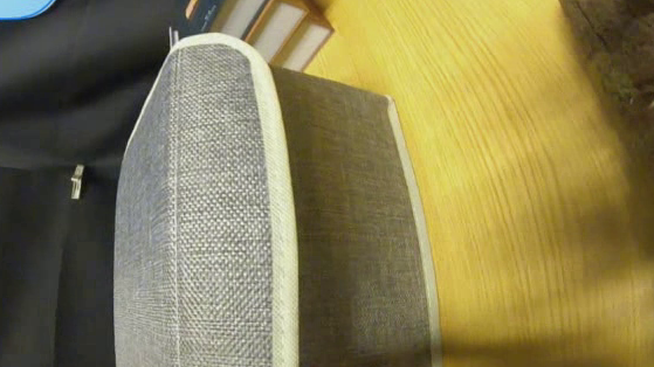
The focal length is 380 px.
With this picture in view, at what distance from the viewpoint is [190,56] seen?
0.168 meters

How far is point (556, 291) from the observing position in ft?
0.607

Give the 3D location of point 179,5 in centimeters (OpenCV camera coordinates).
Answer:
(-19.0, -30.3, 46.9)

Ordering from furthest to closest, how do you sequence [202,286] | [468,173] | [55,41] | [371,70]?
[55,41] → [371,70] → [468,173] → [202,286]

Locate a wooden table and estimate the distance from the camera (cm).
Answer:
(531, 202), 21.2 cm

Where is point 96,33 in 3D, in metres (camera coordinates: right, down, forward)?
(-0.466, -0.398, 0.666)

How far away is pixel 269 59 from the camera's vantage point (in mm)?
383

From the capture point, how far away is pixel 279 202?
0.456ft

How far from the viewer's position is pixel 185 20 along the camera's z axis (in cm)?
42.3

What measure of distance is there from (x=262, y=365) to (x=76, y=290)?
94.0 centimetres

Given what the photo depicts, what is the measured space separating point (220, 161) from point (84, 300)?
924 mm

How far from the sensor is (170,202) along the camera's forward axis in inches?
5.64

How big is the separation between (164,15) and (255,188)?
2.473ft

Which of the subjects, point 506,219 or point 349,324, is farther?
point 506,219

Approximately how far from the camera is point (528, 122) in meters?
0.219

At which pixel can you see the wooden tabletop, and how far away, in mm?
[508,144], 231 mm

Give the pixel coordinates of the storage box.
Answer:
(356,249)

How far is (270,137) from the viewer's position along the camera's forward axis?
14.8 cm

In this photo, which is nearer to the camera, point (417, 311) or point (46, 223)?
point (417, 311)

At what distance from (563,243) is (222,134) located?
193 mm
